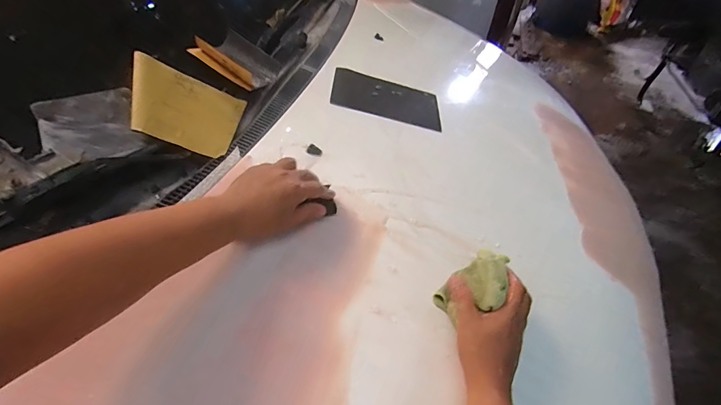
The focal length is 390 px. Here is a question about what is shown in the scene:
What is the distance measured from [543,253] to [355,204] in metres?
0.32

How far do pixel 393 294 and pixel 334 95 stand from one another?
424mm

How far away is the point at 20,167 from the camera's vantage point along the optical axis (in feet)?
1.51

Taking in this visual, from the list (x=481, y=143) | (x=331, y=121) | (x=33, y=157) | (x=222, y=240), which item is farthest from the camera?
(x=481, y=143)

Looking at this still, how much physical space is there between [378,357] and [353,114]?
1.438 feet

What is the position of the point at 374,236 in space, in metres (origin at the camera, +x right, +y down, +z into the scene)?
(0.020, 0.048, 0.552)

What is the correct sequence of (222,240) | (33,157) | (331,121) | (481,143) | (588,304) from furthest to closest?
(481,143), (331,121), (588,304), (33,157), (222,240)

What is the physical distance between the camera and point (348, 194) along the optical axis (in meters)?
0.59

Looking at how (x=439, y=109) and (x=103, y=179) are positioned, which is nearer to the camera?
(x=103, y=179)

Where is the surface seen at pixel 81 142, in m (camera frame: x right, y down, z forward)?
(-0.374, -0.081, 0.519)

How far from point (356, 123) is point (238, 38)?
284mm

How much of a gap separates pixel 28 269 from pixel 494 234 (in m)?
0.57

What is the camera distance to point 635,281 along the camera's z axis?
707 millimetres

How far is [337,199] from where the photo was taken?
0.57m

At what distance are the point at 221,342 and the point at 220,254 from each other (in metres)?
0.10

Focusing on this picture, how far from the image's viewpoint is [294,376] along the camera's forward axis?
412 millimetres

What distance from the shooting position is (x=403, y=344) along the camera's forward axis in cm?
46.8

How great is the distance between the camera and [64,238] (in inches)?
11.44

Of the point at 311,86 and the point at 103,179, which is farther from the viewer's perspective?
the point at 311,86

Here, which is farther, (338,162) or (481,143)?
(481,143)

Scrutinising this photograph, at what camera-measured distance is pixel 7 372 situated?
0.820 feet

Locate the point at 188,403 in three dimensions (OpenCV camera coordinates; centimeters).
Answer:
(-16.6, 19.3, 37.2)

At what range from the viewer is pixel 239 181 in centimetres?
47.6
